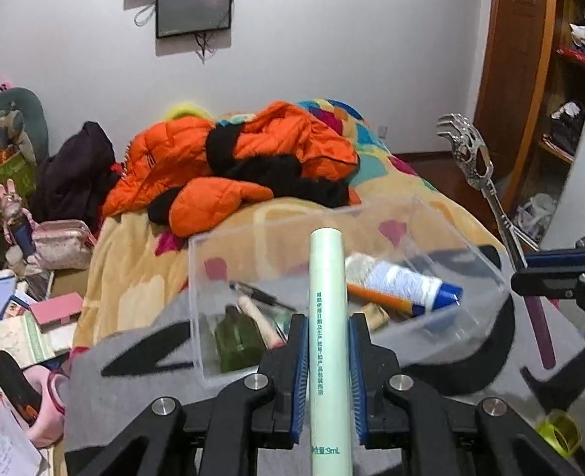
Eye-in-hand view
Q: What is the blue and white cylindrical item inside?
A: The clear plastic bin.
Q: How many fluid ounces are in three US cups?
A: Three US cups equal 24 US fluid ounces.
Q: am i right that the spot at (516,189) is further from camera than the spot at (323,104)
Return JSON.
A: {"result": true}
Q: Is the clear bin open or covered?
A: The clear bin is open at the top, with no lid on it.
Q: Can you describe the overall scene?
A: A clear plastic bin holding assorted items sits on a surface with a pale green stick-like object in front of it. Bright orange and black fabric is piled behind the bin, against a light wall. Dark gripper parts show at the bottom of the view, and more clutter lies around the sides.
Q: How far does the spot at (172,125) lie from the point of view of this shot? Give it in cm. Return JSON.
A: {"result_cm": 73.5}
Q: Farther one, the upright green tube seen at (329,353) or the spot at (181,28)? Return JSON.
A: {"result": "spot at (181,28)"}
